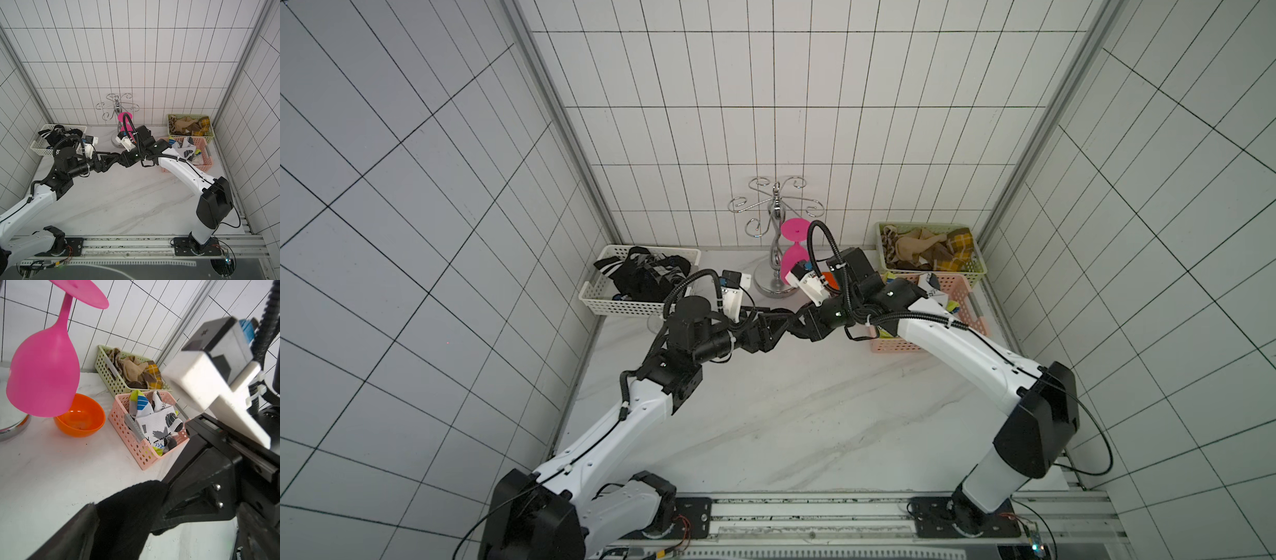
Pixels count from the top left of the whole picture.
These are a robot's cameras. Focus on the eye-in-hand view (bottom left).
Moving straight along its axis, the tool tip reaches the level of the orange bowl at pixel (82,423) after 29.1 centimeters.
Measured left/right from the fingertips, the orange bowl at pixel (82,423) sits 20.0 centimeters left.
